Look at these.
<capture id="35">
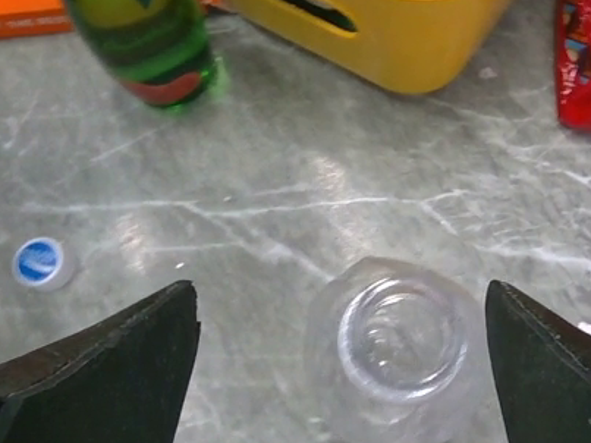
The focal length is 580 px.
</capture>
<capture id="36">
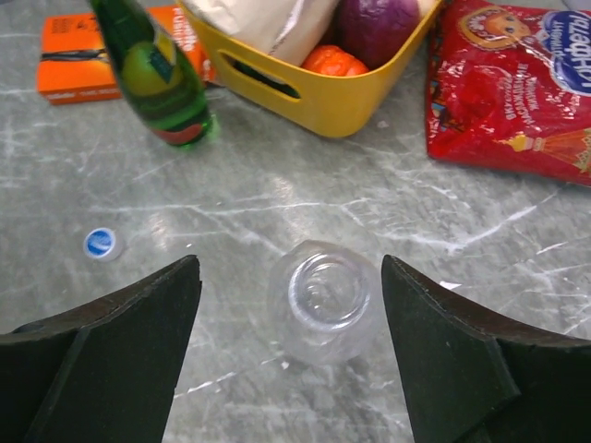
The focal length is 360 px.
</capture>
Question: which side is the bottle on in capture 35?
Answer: Left

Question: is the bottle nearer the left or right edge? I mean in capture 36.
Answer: Left

